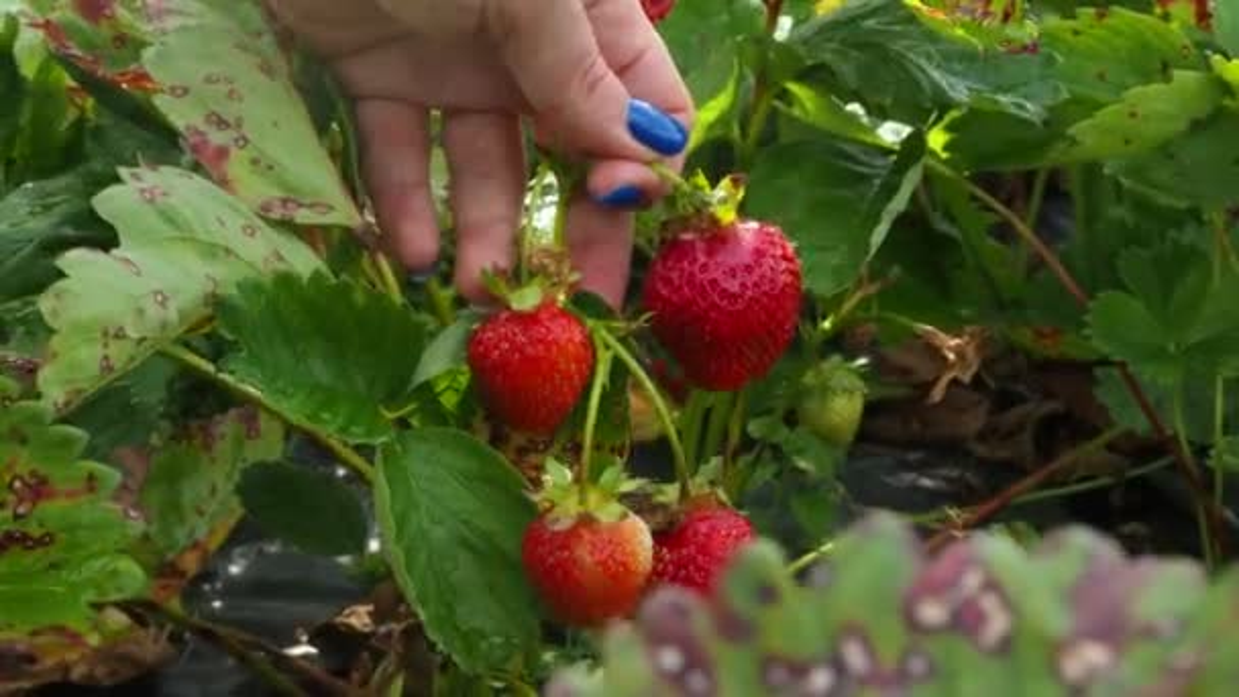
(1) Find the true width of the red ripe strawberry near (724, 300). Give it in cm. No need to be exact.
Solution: 4 cm, roughly.
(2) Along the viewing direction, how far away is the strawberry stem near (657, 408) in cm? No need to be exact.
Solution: Roughly 78 cm.
